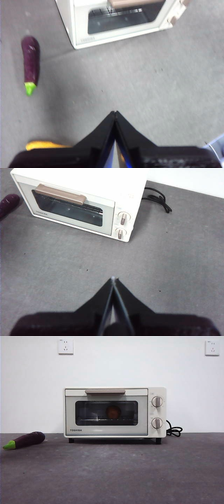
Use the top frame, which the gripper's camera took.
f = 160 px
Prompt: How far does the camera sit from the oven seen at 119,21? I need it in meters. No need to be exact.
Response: 0.47 m

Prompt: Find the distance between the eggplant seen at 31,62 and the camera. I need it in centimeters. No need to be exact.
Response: 43 cm

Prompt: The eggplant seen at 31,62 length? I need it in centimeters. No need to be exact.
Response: 16 cm

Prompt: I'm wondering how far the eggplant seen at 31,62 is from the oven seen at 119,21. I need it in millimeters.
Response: 275 mm

